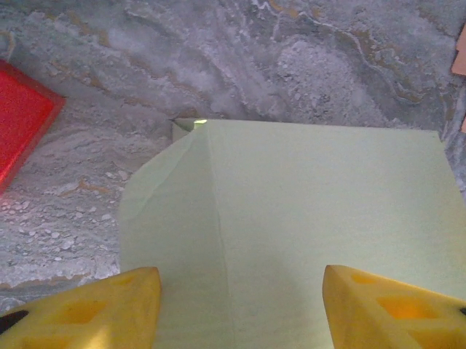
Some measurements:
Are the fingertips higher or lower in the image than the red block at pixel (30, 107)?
Lower.
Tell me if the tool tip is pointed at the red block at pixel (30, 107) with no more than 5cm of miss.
Nope.
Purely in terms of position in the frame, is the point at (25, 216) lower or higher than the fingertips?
Higher.
